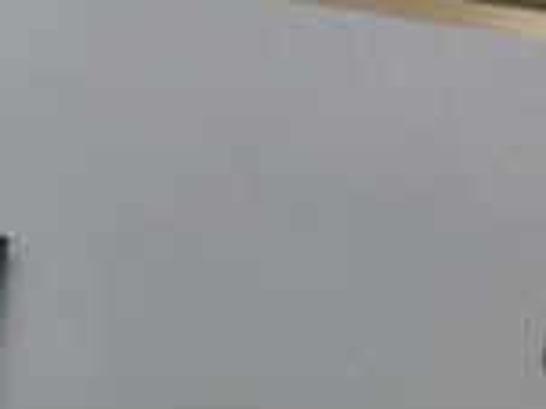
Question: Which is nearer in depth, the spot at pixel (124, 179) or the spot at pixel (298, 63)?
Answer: the spot at pixel (124, 179)

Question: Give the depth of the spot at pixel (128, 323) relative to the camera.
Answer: 24.1 centimeters

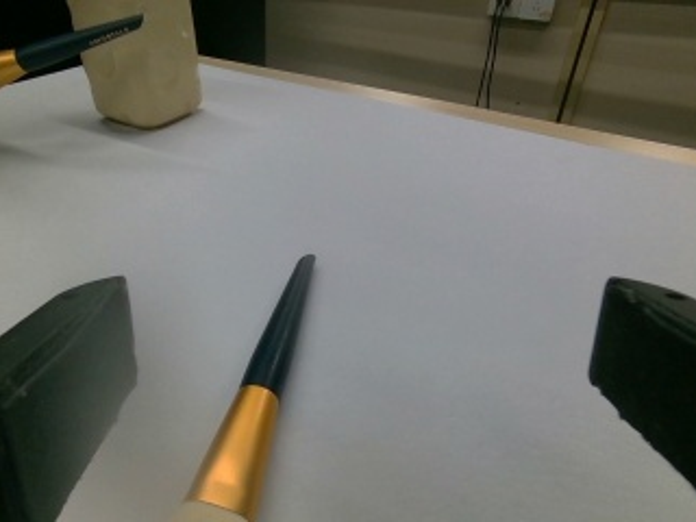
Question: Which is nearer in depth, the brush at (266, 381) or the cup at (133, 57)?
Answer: the brush

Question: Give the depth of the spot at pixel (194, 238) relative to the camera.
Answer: 28.3 centimeters

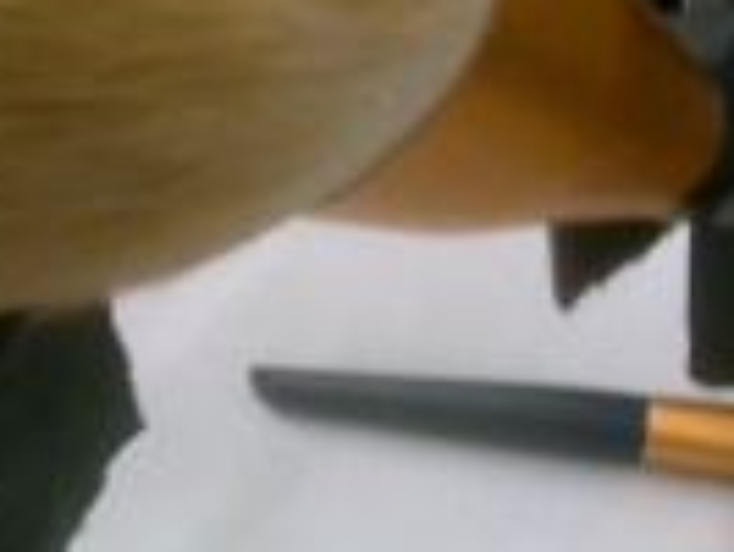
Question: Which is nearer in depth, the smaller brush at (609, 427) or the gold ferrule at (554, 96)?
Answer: the gold ferrule

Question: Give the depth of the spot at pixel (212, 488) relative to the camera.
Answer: 28.4 centimeters

